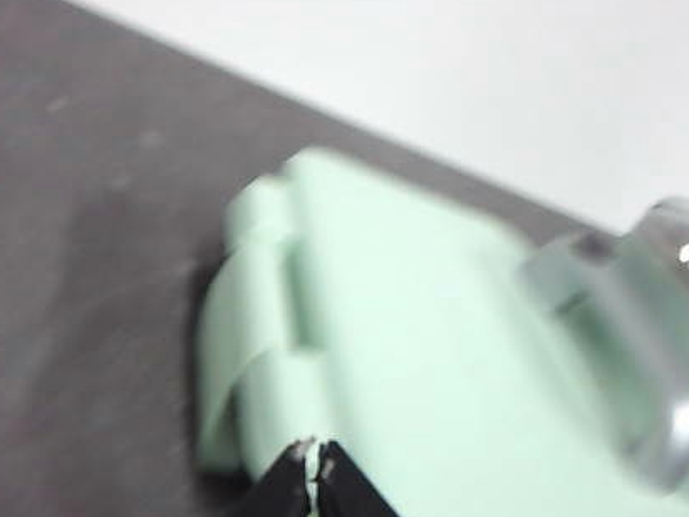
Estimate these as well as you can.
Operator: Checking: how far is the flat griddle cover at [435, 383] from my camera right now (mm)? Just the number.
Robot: 301
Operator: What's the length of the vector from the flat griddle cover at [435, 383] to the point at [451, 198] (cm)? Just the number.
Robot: 45.1
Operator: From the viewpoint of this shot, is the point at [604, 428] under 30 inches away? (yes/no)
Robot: yes
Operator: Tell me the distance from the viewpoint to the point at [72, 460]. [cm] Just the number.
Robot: 29.6
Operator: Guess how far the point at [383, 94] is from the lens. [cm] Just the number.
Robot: 76.1
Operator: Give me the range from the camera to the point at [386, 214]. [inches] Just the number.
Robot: 16.1
